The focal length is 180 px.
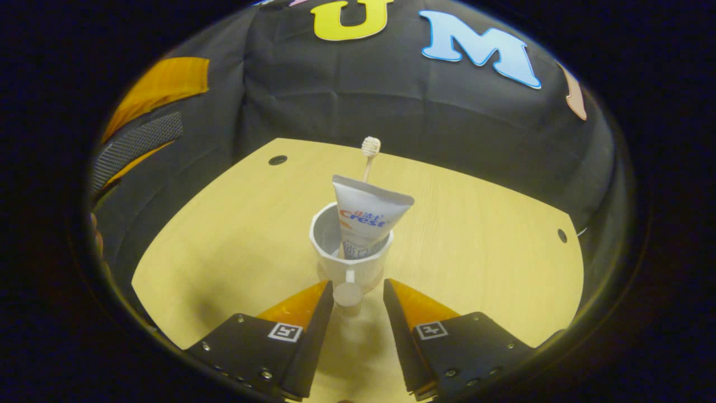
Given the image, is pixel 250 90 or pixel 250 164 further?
pixel 250 90

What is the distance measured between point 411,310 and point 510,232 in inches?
13.92

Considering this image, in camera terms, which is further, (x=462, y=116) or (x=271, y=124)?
(x=271, y=124)

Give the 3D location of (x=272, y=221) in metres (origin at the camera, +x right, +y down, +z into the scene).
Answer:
(-0.157, 0.030, 0.297)

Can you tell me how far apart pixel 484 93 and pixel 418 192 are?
39.7 cm

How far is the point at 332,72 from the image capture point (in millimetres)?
441

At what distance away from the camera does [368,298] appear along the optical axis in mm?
209

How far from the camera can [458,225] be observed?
305mm

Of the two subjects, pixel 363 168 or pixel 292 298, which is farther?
pixel 363 168

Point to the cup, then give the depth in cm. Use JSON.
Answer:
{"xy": [348, 267], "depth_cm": 14.5}

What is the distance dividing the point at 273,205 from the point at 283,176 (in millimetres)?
103

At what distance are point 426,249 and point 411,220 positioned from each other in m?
0.070

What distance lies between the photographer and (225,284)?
198 millimetres

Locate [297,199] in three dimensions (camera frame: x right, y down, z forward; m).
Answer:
(-0.122, -0.016, 0.340)

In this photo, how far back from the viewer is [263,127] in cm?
66.1

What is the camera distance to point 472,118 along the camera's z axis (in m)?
0.376

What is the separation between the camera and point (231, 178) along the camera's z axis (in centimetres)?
39.3

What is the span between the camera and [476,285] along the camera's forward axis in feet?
0.698
